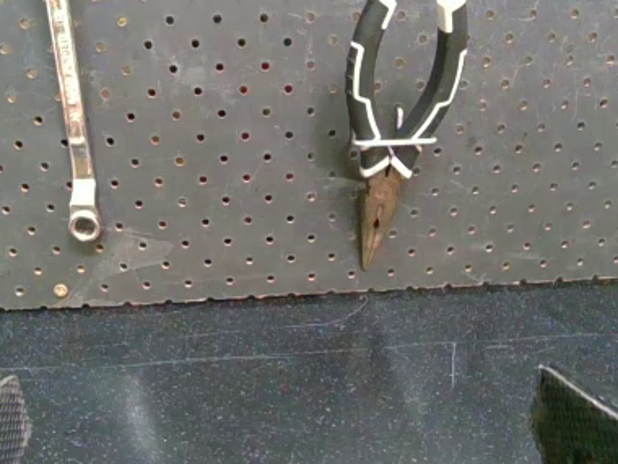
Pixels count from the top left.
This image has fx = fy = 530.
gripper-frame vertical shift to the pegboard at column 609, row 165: Down 4.9 cm.
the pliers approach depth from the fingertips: 19.9 cm.
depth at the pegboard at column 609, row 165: 33.0 cm.
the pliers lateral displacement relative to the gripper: Right 5.4 cm.
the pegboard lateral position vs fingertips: Right 19.9 cm.
